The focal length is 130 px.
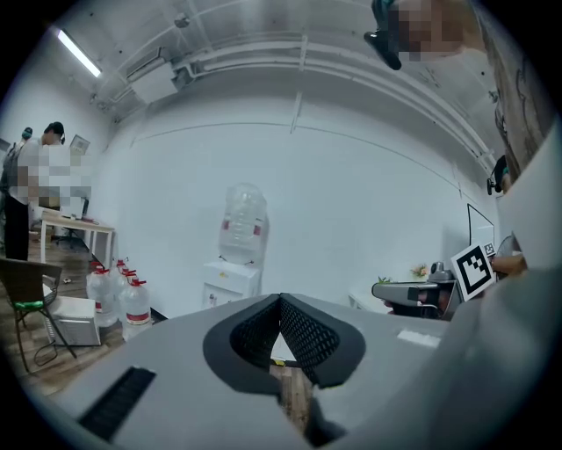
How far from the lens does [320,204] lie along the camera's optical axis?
3.246 feet

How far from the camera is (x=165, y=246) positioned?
1.007 metres

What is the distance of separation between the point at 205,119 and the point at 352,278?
2.229 meters

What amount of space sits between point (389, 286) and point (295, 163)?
42.61 inches

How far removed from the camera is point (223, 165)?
109.0 cm

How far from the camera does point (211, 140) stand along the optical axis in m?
1.152

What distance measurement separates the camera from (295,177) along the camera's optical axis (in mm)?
1032

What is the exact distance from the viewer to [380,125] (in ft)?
3.578

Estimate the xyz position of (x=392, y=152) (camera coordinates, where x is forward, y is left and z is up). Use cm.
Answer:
(103.3, -117.5, 76.0)

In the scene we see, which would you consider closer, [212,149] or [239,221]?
[239,221]

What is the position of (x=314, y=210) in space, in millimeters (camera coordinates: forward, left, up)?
(984, -261, 111)

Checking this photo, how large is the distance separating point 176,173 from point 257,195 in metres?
1.057

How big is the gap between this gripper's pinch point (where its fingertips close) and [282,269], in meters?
0.866

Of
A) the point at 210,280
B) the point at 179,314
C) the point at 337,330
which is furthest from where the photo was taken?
the point at 179,314

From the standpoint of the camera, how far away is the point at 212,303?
25.66 inches

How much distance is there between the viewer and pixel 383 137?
3.491 feet

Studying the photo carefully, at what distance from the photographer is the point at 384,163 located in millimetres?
1019

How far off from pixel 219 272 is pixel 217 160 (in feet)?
3.296

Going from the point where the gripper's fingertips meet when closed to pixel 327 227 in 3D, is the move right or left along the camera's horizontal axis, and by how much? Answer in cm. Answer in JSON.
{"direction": "right", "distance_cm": 34.1}

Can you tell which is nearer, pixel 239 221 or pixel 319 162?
pixel 239 221

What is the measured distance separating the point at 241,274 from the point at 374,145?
1618 millimetres

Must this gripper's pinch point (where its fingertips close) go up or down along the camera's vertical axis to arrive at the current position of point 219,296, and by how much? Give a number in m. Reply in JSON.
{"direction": "down", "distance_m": 0.351}

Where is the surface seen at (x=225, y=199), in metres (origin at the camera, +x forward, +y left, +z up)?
(1.037, 0.456, 0.215)

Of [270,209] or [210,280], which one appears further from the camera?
[270,209]

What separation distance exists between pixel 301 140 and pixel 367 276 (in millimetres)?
1290

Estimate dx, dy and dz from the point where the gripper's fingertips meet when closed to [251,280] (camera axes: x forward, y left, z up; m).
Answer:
(0.567, 0.164, -0.248)

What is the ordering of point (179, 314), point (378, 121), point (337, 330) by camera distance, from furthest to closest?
point (378, 121) → point (179, 314) → point (337, 330)
